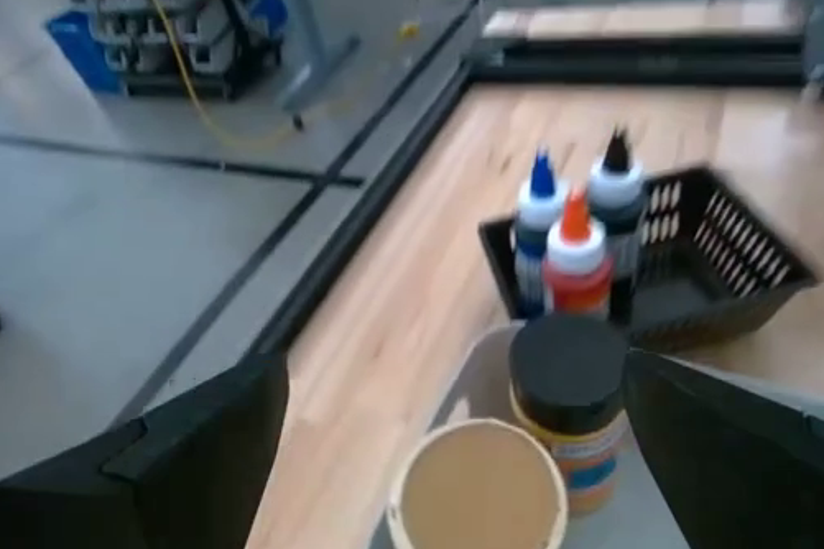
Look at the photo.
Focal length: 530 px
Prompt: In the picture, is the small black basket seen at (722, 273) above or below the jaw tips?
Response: above

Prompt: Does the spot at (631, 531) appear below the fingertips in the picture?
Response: yes

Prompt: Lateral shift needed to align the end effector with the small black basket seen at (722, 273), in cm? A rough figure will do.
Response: right by 19 centimetres

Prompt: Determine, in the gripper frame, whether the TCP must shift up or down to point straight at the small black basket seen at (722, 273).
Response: down

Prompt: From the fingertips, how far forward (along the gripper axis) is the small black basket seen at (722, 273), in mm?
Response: 219 millimetres

